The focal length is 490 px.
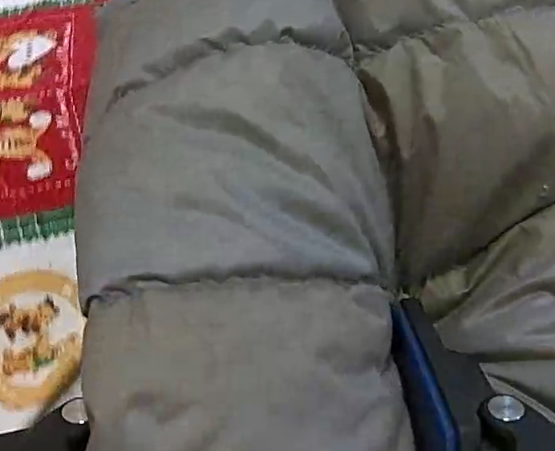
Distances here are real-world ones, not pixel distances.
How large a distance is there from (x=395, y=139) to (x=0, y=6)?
0.246 meters

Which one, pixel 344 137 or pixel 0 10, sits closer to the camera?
pixel 344 137

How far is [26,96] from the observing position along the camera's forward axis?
206 mm

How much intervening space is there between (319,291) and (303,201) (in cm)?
2.0

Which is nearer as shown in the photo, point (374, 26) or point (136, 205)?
point (136, 205)

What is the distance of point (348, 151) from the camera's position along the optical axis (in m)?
0.117

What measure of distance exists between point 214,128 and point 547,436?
0.094 m

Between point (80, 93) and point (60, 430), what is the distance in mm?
176

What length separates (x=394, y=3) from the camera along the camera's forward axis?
0.128 m

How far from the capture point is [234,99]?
114 mm

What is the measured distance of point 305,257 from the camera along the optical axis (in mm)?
100

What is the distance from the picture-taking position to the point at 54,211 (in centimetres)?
17.9

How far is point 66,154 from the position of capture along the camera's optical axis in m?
0.195

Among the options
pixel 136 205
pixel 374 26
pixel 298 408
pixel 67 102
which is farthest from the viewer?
pixel 67 102

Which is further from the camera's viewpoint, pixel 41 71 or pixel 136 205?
pixel 41 71

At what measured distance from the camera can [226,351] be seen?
0.280ft

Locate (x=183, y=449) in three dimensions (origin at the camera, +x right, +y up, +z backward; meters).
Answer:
(-0.016, -0.038, -0.075)

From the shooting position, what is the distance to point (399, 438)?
0.087 meters

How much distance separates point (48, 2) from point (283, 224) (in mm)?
237

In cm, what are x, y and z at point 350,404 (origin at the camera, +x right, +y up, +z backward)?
(1.3, -3.3, -8.6)

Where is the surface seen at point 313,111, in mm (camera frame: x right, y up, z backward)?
(9, 27, -117)

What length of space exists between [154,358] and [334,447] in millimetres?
35

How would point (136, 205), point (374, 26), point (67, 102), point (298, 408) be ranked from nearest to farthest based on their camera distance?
point (298, 408) → point (136, 205) → point (374, 26) → point (67, 102)
